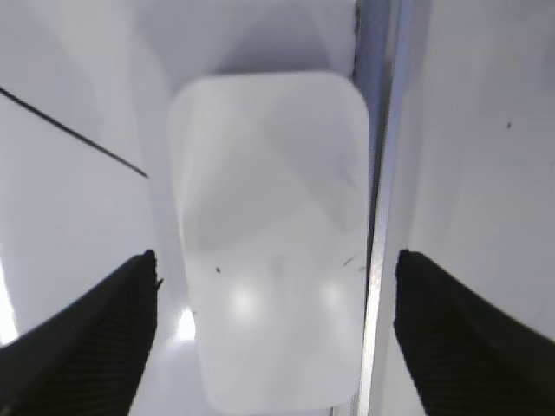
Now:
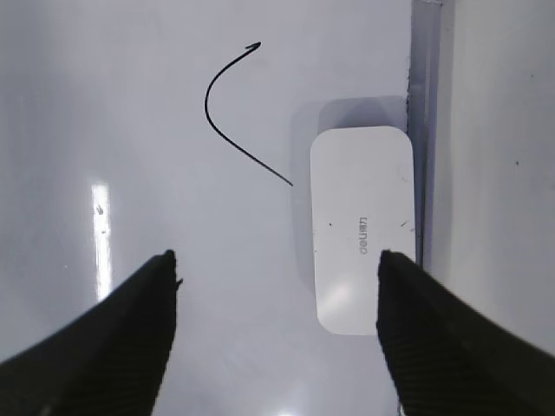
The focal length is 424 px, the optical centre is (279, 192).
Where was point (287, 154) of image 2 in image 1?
[130, 119]
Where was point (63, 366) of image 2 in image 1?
on the gripper
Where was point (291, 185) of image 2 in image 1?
[144, 175]
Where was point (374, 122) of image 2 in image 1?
[295, 59]
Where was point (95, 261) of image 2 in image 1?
out of view
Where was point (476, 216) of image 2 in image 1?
[447, 211]
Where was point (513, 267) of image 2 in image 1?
[487, 277]
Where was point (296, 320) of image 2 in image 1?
[173, 375]
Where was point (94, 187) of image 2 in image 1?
out of view
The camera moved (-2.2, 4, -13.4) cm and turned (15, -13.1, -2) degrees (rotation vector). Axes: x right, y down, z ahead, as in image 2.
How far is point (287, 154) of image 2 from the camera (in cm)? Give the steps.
Same point in image 1: (130, 119)
Lens distortion: small
Corrected for the turn = (130, 119) rotated by (-15, 13.1, 2) degrees = (235, 229)
Parallax in y = 229 - 154 = 75 px
Pixels from centre = 229 - 192 = 37 px
Depth = (focal length * move down - pixels from centre * move ahead) / parallax = (424 * 4 - 37 * (-13.4)) / 75 = (1696 - (-495.8)) / 75 = 2191.8 / 75 = 29.2 cm
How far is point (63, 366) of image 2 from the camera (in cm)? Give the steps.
Same point in image 1: it moves with the camera, so can't triangulate
Depth ~ 6.9 cm
